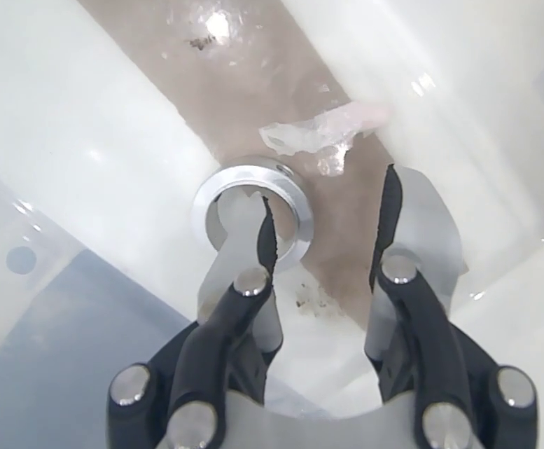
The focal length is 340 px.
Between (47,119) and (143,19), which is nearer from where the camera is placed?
(143,19)

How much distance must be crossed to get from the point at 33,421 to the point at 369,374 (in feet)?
0.486

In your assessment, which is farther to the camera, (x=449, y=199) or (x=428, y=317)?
(x=449, y=199)

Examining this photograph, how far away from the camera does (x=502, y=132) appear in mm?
121

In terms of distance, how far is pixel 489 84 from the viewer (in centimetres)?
11.5

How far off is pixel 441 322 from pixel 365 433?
30mm

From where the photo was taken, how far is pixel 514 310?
0.155 meters

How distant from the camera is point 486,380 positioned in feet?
0.214

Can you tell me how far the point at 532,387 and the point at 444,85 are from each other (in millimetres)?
105

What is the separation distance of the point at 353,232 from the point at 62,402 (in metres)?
0.131

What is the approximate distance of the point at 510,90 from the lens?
0.115 meters

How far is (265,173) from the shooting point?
0.137m

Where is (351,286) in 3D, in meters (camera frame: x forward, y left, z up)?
(0.161, -0.039, -0.030)

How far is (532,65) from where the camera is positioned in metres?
0.109

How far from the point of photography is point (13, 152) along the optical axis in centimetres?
15.6

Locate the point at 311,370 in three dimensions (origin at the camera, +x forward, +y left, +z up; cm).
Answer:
(18.7, -2.2, -8.0)

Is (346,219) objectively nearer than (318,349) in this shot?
Yes

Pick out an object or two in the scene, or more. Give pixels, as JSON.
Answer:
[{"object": "metal ring", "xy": [253, 170]}]
